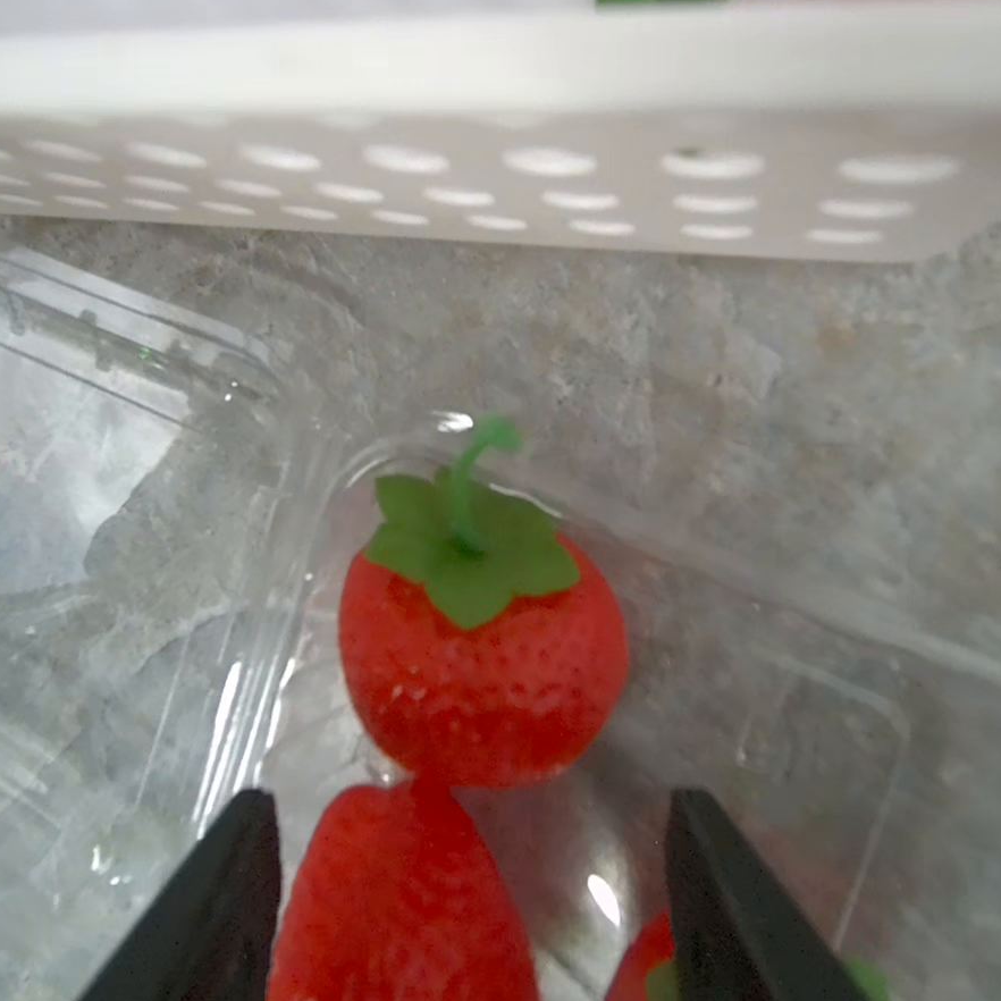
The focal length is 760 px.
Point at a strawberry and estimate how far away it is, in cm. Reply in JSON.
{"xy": [484, 648], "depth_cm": 10.3}
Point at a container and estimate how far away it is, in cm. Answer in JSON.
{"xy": [45, 658], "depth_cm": 15.9}
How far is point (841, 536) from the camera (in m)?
0.115
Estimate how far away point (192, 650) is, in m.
0.148
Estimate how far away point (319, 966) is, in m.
0.097
